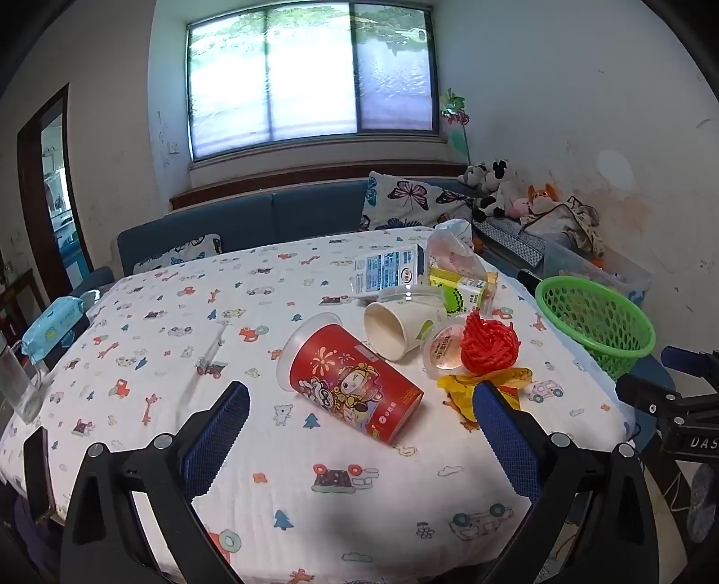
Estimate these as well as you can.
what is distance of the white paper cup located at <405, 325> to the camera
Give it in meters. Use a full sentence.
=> Along the camera's viewing axis, the white paper cup located at <405, 325> is 0.287 m out.
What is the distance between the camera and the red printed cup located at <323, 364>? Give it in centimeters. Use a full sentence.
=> The range from the camera to the red printed cup located at <323, 364> is 22.7 cm.
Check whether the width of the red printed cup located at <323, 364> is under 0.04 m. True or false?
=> False
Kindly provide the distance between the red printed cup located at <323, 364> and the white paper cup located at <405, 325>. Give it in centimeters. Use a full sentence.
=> The red printed cup located at <323, 364> and the white paper cup located at <405, 325> are 10.3 cm apart.
